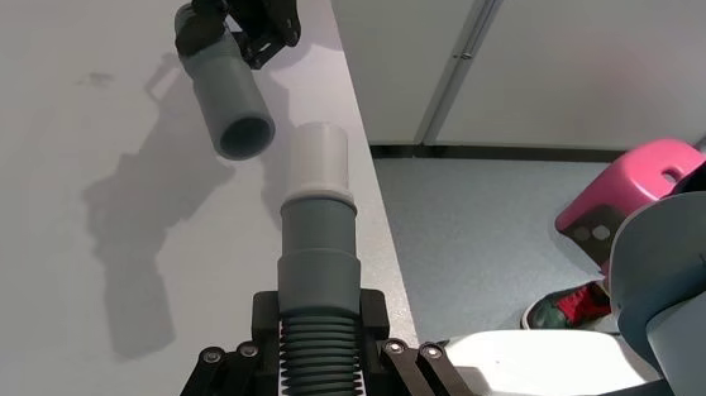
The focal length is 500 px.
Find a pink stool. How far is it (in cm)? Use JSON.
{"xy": [643, 189], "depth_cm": 130.9}
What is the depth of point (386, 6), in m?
1.137
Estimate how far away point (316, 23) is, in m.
0.468
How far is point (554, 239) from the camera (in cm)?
151.5
